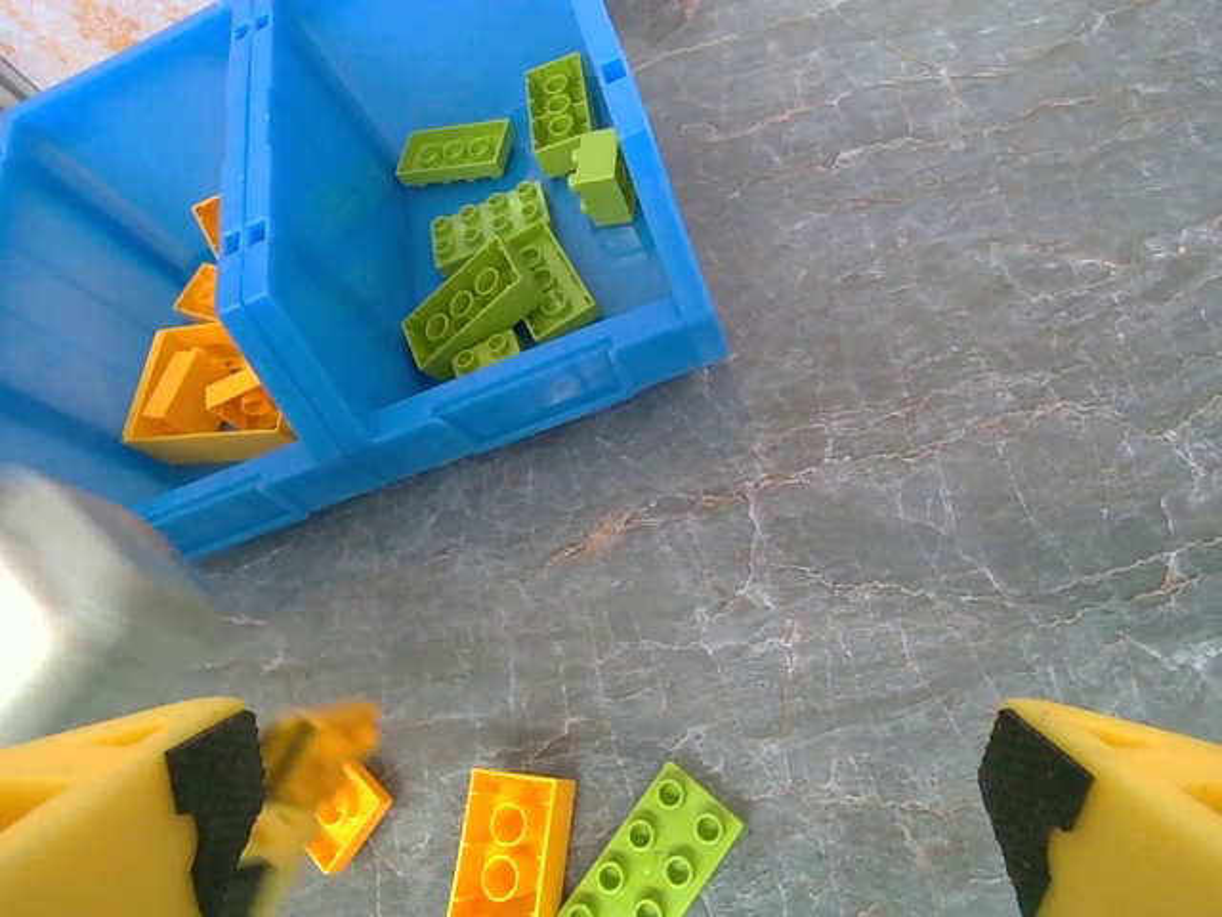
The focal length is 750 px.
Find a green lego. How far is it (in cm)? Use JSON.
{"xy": [600, 180], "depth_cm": 34.1}
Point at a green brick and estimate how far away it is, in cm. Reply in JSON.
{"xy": [489, 291], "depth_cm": 32.9}
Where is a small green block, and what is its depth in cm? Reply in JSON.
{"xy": [461, 151], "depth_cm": 40.4}
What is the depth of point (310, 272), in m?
0.287
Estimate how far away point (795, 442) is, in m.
0.296
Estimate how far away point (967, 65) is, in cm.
34.7
